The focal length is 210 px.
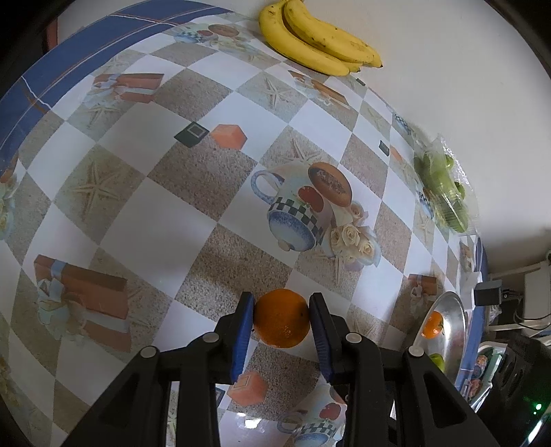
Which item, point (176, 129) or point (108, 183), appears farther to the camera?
point (176, 129)

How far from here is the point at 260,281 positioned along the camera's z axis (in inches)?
5.96

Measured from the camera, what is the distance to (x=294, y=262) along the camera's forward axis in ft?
0.541

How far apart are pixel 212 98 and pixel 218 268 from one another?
0.159 metres

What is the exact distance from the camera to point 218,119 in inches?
6.29

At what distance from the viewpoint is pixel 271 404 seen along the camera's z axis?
0.433 feet

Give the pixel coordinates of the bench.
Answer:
(145, 220)

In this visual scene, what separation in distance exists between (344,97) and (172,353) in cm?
34.5

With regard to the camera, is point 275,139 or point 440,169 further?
point 440,169

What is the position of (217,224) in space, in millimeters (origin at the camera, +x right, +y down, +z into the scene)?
(-44, -12, 146)

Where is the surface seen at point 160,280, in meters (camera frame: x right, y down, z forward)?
(-0.078, 0.025, 0.123)

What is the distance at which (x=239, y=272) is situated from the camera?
146 millimetres

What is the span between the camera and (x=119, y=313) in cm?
10.5

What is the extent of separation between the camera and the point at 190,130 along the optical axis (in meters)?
0.148

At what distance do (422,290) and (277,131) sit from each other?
10.44 inches

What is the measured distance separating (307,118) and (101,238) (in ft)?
0.737

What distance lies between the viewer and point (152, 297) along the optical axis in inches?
4.63

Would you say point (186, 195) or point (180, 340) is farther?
point (186, 195)
